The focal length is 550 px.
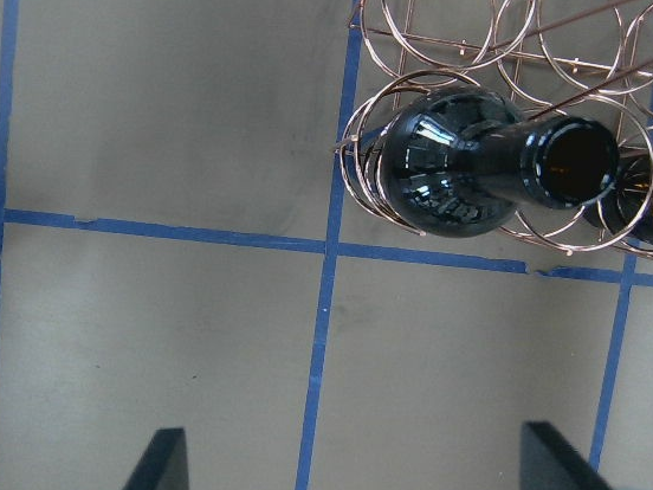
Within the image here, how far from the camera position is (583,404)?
0.452 meters

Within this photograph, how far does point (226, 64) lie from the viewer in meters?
0.391

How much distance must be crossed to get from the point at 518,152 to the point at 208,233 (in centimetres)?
27.9

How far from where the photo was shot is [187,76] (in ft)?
1.277

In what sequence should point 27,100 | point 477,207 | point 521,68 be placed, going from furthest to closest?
point 521,68 → point 27,100 → point 477,207

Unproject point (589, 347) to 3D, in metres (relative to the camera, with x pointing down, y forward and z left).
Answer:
(0.082, 0.446, -0.211)

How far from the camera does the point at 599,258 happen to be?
436 millimetres

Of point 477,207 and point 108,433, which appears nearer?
point 477,207

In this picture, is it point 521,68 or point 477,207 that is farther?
point 521,68

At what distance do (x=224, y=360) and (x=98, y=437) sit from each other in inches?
4.48

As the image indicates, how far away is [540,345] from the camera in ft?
1.449

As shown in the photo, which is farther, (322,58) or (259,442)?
(259,442)

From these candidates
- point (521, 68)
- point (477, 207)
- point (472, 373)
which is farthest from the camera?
point (472, 373)

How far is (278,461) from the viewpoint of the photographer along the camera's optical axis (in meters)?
0.436

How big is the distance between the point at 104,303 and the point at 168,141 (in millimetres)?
130

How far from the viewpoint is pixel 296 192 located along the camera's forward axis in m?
0.408

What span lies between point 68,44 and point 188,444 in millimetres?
311

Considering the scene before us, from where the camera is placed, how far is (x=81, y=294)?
40.4cm

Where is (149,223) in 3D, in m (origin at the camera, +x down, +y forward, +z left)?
(-0.016, 0.401, 0.131)

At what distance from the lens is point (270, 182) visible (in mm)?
405

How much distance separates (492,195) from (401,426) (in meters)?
0.282

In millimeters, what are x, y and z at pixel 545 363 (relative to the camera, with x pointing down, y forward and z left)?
(95, 444, -176)

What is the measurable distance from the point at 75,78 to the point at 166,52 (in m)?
0.067
